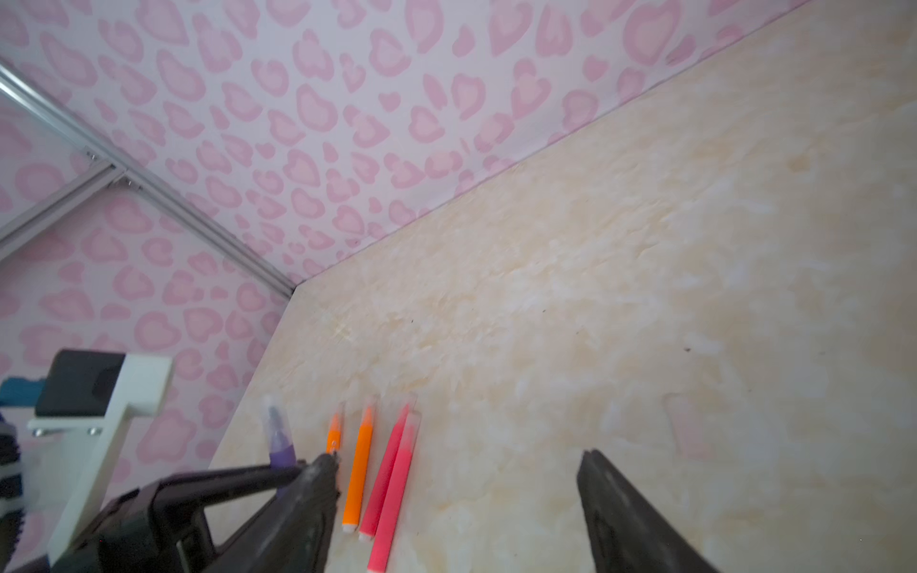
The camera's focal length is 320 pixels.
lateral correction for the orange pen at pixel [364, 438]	Left
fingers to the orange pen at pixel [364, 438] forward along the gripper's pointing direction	0.20 m
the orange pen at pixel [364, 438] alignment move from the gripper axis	Left: 0.10 m / down: 0.23 m
